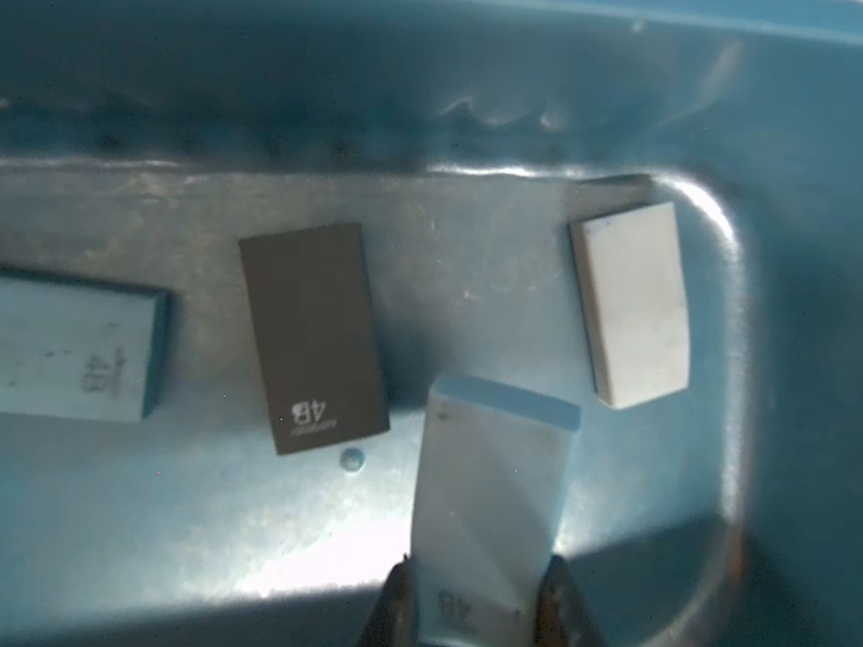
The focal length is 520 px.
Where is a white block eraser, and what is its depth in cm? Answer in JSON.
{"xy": [629, 265], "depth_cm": 12.6}
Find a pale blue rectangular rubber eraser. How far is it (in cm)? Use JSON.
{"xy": [3, 343], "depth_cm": 9.8}
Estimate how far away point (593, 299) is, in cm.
12.6
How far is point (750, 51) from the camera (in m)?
0.073
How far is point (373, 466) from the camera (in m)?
0.125
